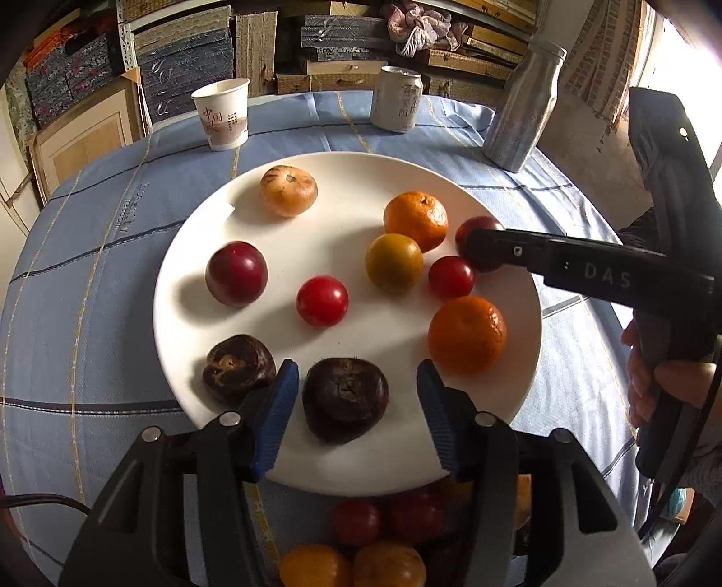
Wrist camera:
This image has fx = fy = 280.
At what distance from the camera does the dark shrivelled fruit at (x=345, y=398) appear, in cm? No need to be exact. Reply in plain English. Seen from the camera, the dark shrivelled fruit at (x=345, y=398) lies at a depth of 13 centimetres.
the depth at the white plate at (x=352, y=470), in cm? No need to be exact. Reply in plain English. The white plate at (x=352, y=470) lies at roughly 11 centimetres from the camera.
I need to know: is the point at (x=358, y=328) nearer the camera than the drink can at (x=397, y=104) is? yes
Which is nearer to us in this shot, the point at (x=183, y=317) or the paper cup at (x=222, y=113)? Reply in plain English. In the comparison between the point at (x=183, y=317) and the paper cup at (x=222, y=113), the closer to the camera is the point at (x=183, y=317).
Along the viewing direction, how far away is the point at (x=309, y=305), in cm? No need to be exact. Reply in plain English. The z-distance from the camera to the point at (x=309, y=305) is 15 centimetres.
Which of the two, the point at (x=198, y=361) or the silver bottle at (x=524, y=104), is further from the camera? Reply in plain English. Of the point at (x=198, y=361) and the silver bottle at (x=524, y=104), the camera is farther from the silver bottle at (x=524, y=104).
